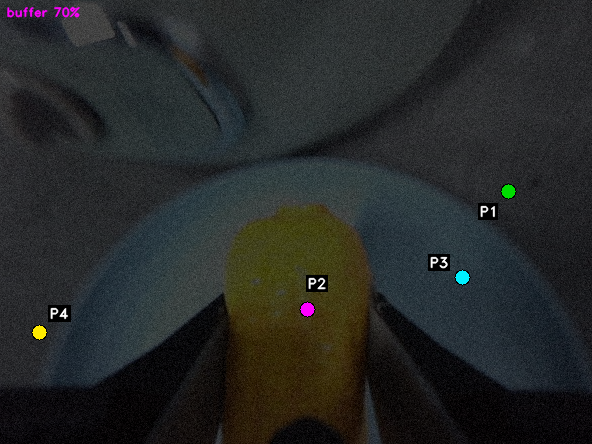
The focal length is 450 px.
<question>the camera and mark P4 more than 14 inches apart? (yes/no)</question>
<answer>No</answer>
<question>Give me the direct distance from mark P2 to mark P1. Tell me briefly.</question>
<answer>About 5.5 inches, straight-line.</answer>
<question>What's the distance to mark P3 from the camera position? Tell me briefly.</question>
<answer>Its depth is about 7.2 inches.</answer>
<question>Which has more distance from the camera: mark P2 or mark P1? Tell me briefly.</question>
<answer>It's mark P1.</answer>
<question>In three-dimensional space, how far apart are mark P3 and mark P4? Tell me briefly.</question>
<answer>It comes to 7.5 inches.</answer>
